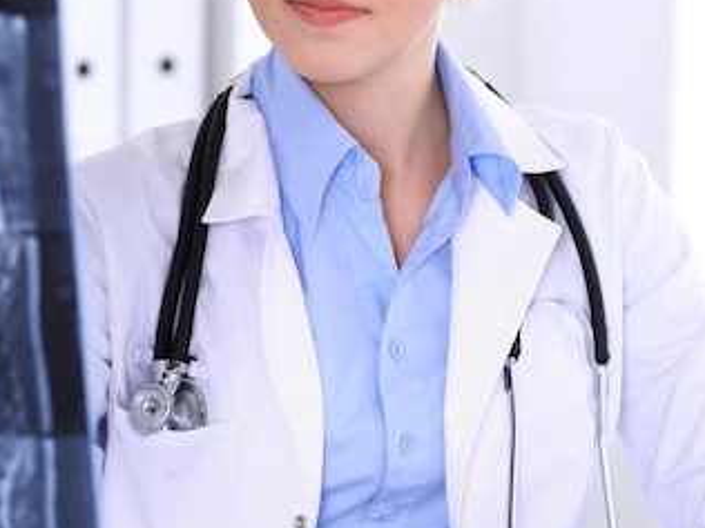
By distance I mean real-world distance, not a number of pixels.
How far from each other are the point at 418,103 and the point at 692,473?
13.7 inches

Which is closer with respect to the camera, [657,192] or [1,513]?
[1,513]

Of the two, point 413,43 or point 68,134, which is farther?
point 413,43

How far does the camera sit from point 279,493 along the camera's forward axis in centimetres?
142

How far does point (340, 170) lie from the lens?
1508 mm

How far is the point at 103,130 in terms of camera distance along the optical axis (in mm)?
2499

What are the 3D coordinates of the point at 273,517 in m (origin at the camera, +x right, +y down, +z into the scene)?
(-0.05, 0.17, 1.42)

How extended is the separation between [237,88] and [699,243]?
48.1 inches

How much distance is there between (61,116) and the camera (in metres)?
0.85

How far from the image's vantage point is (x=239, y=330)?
56.6 inches

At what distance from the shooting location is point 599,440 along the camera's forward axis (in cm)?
155

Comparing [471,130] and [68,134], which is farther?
[471,130]

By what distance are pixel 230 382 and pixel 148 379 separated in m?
0.06

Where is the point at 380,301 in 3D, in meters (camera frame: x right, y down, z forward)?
(0.02, 0.03, 1.48)

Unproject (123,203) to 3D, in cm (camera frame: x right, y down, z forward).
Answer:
(-16, -4, 146)

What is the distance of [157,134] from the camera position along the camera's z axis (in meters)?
1.55

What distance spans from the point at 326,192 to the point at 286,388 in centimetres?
16

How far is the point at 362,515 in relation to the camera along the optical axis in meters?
1.46

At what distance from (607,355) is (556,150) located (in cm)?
18

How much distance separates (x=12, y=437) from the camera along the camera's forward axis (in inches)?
35.5

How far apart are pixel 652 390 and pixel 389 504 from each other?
0.25 m
